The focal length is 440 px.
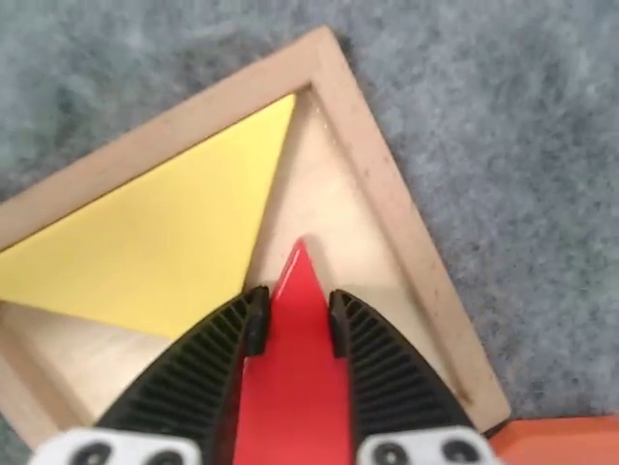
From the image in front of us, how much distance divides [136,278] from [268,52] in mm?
70

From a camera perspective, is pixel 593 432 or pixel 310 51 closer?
pixel 310 51

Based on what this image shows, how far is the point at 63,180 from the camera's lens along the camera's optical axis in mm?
114

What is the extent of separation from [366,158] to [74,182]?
0.252ft

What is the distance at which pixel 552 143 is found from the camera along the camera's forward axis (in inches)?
4.95

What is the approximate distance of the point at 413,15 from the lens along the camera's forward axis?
0.116 m

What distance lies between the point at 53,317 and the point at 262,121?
0.081 meters

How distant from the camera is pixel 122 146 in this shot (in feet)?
0.372

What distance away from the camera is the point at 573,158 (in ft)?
0.417

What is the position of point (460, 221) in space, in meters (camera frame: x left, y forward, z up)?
(-0.045, 0.128, 0.002)

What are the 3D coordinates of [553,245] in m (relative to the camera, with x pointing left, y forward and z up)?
(-0.074, 0.132, -0.006)

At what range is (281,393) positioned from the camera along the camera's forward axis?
0.414 ft

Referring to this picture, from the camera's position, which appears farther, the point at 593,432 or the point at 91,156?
the point at 593,432

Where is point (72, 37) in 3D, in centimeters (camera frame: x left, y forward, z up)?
(5.8, 11.0, 4.7)

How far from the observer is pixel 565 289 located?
0.135 m

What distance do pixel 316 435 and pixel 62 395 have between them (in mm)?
75

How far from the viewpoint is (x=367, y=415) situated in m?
0.084

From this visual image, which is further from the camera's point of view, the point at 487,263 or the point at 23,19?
the point at 487,263

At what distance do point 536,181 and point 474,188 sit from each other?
1.8 centimetres

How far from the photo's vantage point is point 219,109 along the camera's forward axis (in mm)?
113
